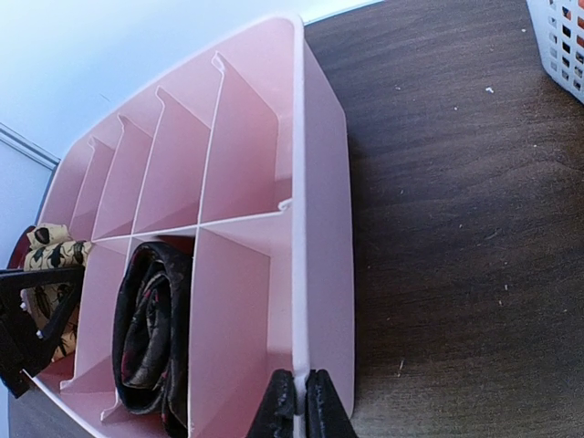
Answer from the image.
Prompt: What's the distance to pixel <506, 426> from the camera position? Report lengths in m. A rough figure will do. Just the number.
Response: 0.10

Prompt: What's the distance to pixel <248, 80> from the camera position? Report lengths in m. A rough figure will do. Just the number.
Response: 0.20

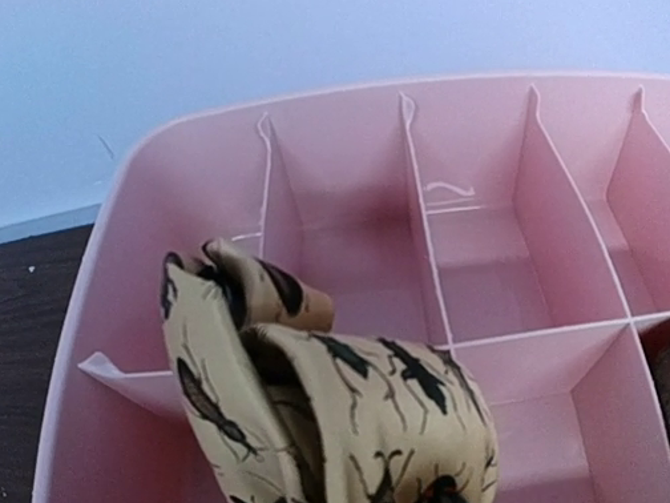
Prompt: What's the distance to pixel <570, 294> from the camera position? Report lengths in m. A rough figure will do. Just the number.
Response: 0.16

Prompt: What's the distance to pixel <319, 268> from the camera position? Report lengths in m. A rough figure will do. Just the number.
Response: 0.23

